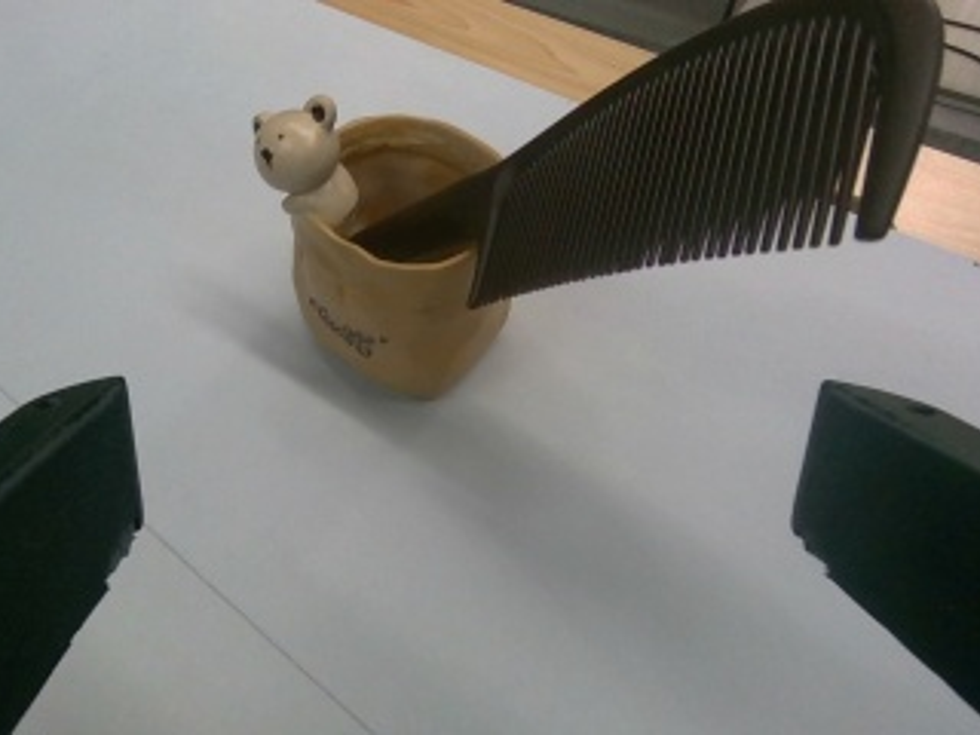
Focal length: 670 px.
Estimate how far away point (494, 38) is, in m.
0.43
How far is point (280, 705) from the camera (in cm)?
20.4
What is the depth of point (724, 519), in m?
0.23
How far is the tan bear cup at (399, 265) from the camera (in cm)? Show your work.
Physical size: about 9.9 cm
Endpoints: (392, 116), (405, 392)
Size in pixels = sqrt((405 - 392)^2 + (392 - 116)^2) = 276 px
Distance from the camera = focal length * physical size / size in pixels = 670 * 9.9 / 276 = 24.0 cm
